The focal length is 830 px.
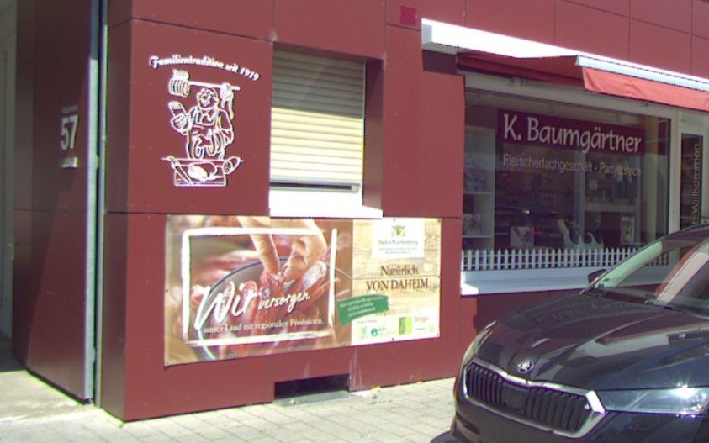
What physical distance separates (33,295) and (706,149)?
29.1 feet

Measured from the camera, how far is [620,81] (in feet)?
21.1

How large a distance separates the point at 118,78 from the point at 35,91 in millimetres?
1599

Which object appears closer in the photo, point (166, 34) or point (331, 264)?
point (166, 34)

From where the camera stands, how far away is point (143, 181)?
5.71 metres

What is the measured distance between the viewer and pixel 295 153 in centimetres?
674

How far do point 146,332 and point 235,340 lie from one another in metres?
0.67

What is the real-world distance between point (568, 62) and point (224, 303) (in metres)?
3.31

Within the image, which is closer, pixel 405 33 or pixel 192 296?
pixel 192 296

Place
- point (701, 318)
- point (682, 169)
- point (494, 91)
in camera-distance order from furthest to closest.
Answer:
point (682, 169) → point (494, 91) → point (701, 318)

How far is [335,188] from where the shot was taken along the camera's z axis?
23.0 ft

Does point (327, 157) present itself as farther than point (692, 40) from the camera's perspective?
No

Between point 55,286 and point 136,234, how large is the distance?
147 cm

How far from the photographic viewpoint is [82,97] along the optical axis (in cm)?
627

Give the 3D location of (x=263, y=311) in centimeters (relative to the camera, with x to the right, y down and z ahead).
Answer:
(-67, 64, 624)

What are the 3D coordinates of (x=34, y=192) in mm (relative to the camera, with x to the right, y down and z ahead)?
(-2705, -245, 7265)

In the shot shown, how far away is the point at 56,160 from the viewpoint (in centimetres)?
677

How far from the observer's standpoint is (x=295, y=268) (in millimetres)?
6407

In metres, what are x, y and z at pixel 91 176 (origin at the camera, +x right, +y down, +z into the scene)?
(-1.87, -0.30, 6.07)

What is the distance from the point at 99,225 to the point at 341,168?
1958 millimetres

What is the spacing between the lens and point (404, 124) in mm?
6960

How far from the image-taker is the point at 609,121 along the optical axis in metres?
8.81

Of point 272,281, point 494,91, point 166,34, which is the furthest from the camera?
point 494,91
